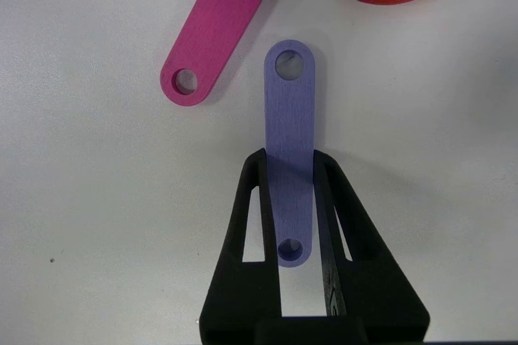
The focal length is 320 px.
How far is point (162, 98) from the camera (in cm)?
11.6
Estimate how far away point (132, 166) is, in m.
0.123
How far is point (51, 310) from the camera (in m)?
0.142
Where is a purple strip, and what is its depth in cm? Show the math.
Location: (289, 117)
Opposite edges: (289, 39), (289, 267)
Span in pixels = 267 − 39 = 228 px
True span ≈ 8.4 cm
Depth = focal length × true span / span in pixels = 320 × 8.4 / 228 = 11.8 cm
